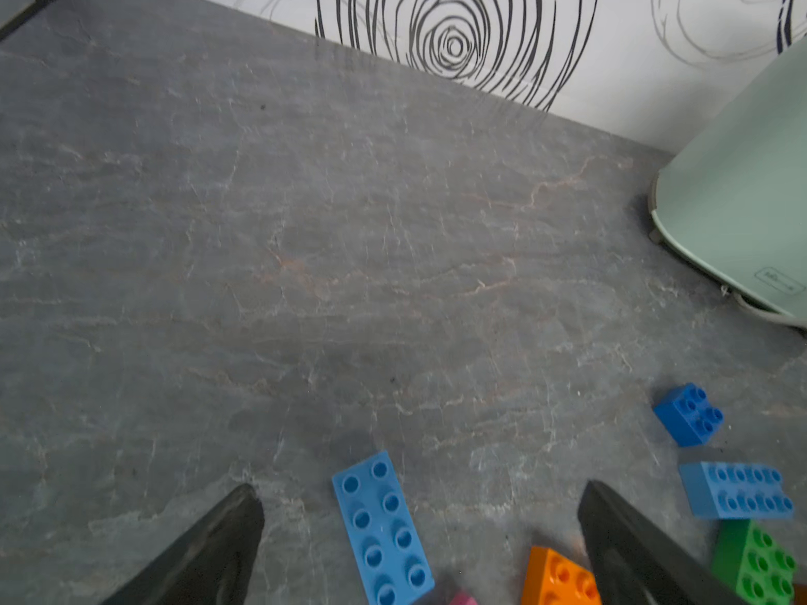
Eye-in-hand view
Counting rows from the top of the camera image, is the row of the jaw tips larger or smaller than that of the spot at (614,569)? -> smaller
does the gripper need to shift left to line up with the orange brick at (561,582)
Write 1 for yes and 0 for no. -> 0
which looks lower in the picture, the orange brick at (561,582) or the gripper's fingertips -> the orange brick at (561,582)
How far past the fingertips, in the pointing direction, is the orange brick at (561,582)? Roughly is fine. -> 0.04 m
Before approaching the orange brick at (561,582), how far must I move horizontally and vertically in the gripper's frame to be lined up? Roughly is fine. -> right 0.07 m, then down 0.12 m
